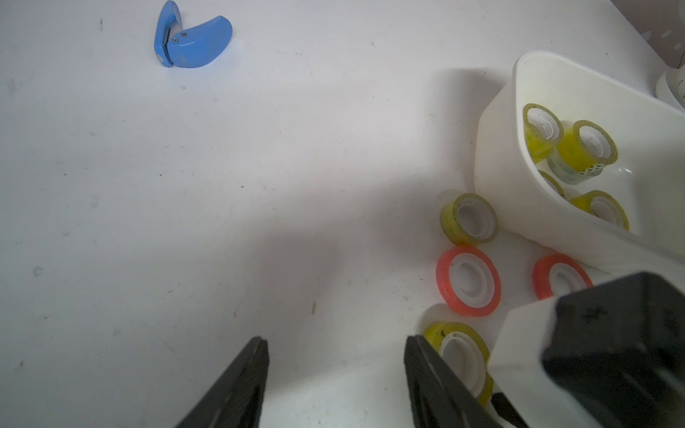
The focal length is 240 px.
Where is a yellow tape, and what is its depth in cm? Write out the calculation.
Pixel: (541, 144)
Edges: (538, 104), (548, 156)
Span in the image = √((548 - 538)² + (156 - 104)²) = 53 px
Actual span ≈ 4.9 cm
Distance from the camera = focal length × actual span / span in the image = 240 × 4.9 / 53 = 22.2 cm
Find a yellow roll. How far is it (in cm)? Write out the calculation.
Pixel: (469, 225)
Edges: (447, 236), (492, 207)
Span in the image = √((492 - 447)² + (236 - 207)²) = 54 px
Actual span ≈ 4.7 cm
Distance from the camera = focal length × actual span / span in the image = 240 × 4.7 / 54 = 20.9 cm
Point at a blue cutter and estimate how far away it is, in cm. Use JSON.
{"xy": [189, 48], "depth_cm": 20.4}
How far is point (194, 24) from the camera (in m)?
0.24
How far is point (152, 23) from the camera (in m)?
0.23
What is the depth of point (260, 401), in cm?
8.7
